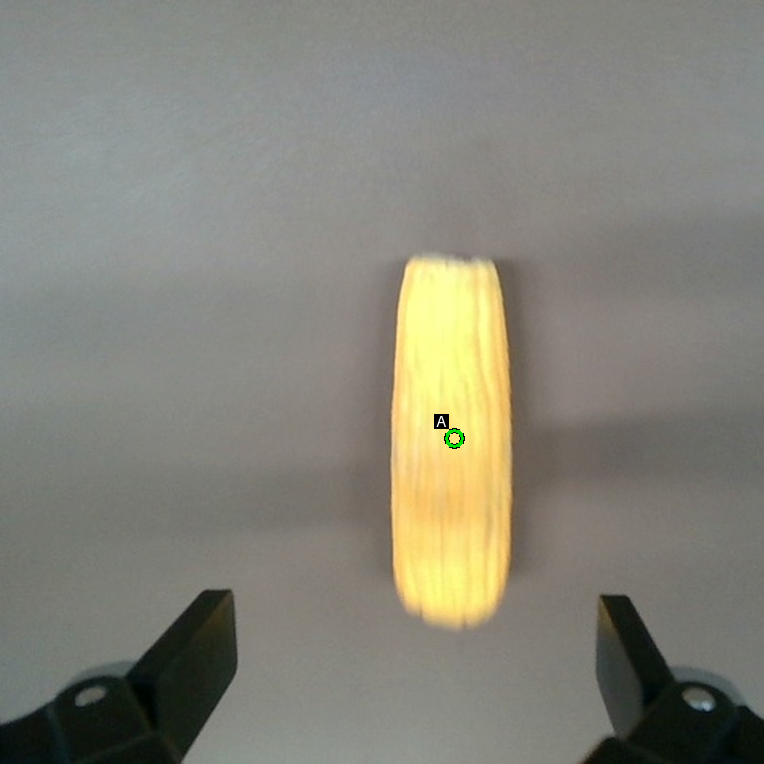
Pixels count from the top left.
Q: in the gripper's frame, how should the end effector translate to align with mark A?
0.8cm to the right, then 3.0cm up
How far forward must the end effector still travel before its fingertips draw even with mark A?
7.8cm
